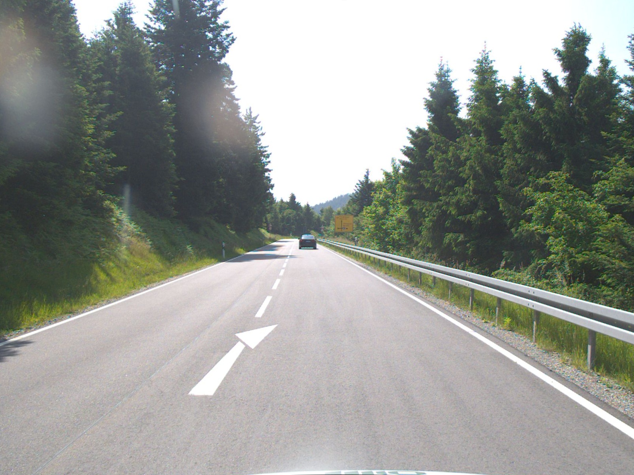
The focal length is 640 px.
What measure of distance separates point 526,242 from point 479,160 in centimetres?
491

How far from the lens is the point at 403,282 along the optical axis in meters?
21.5

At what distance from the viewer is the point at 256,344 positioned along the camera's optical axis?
903cm

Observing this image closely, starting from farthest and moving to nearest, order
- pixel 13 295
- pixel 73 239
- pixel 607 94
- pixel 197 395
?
pixel 607 94, pixel 73 239, pixel 13 295, pixel 197 395

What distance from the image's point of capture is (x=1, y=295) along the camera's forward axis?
14.3 metres

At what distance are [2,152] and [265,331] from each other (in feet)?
41.0

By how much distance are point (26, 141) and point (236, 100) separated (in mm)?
60216

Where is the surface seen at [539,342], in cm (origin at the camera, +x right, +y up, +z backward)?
(329, -148, -935)

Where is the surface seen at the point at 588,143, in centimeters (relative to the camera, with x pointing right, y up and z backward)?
(1301, 429, -3018)

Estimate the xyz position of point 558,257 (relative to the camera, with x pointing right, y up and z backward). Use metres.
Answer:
(9.27, -0.74, -24.28)

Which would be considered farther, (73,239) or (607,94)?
(607,94)

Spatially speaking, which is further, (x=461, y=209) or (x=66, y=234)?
(x=461, y=209)

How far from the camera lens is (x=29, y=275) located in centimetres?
1635

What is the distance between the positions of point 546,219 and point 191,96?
39.1m

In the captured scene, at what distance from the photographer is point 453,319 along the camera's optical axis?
11.8 metres

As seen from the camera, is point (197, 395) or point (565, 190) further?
point (565, 190)

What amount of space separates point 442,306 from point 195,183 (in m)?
42.8

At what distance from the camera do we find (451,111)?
1769 inches

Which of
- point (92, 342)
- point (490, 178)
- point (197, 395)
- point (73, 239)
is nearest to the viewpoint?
point (197, 395)

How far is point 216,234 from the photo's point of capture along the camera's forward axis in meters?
58.9

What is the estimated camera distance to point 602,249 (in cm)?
1998

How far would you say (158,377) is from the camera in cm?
702

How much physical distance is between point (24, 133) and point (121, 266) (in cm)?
841
